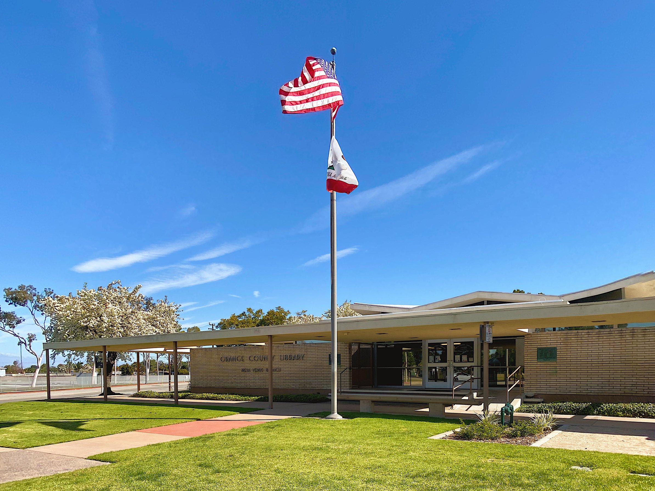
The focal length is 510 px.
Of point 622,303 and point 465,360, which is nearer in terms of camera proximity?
point 622,303

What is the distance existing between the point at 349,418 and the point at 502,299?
979 centimetres

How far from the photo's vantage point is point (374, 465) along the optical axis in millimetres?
8119

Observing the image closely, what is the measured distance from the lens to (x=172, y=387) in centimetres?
4247

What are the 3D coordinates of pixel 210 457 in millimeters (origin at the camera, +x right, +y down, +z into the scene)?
(-2173, 3919, 9333)

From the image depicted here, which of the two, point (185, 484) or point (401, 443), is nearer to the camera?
point (185, 484)

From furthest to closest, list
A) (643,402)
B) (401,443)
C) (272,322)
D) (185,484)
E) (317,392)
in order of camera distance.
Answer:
(272,322) → (317,392) → (643,402) → (401,443) → (185,484)

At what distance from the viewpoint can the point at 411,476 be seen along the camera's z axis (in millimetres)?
7375

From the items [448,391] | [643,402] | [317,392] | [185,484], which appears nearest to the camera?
[185,484]

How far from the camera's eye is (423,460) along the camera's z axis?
27.5 feet

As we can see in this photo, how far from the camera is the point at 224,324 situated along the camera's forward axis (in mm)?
58980

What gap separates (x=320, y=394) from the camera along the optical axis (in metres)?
23.9

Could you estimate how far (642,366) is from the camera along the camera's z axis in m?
16.3

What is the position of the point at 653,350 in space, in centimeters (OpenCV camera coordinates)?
(1034, 335, 1619)

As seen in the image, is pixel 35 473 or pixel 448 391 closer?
pixel 35 473

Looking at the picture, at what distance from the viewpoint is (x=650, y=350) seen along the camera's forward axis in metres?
16.3

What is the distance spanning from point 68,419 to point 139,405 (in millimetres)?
4972

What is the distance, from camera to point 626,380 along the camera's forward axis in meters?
16.5

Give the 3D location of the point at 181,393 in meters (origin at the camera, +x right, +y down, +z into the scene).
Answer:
(-8.14, 8.27, 28.21)

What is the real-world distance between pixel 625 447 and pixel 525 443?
178cm

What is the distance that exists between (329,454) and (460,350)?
14.7 metres

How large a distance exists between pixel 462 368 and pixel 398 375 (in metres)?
3.87

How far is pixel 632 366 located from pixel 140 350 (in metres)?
26.5
